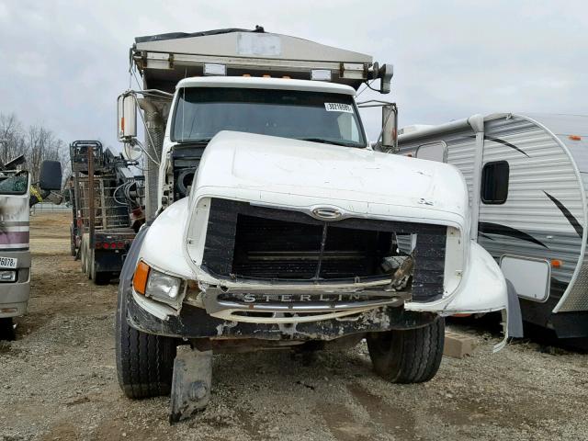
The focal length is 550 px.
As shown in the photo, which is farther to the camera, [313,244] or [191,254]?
[313,244]

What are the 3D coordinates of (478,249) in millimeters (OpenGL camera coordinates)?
(1354, -213, -4062)

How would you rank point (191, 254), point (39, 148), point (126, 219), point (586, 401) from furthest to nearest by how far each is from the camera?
point (39, 148), point (126, 219), point (586, 401), point (191, 254)

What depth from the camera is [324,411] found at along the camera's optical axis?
420cm

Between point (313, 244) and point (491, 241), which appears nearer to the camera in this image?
point (313, 244)

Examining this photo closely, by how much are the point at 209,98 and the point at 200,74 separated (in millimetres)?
1352

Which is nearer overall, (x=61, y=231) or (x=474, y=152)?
(x=474, y=152)

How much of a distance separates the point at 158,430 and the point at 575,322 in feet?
15.6

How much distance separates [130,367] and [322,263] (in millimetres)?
1588

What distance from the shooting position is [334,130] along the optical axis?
5309 mm

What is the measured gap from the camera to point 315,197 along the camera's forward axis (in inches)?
126

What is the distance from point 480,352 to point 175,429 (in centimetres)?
368

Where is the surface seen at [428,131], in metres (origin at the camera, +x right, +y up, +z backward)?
(2.08, 1.37, -8.54)

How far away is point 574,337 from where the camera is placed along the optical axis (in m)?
6.20

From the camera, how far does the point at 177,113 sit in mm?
5195

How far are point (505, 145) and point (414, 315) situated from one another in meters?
4.12

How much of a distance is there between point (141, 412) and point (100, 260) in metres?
5.88

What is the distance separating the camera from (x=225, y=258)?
3.19m

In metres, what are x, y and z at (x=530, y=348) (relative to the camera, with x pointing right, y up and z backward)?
(2.81, -1.52, -6.56)

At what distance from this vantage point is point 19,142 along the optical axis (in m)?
60.8

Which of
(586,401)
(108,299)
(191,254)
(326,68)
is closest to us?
(191,254)

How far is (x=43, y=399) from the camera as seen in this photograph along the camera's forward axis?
4348 mm

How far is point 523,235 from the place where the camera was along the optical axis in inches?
261
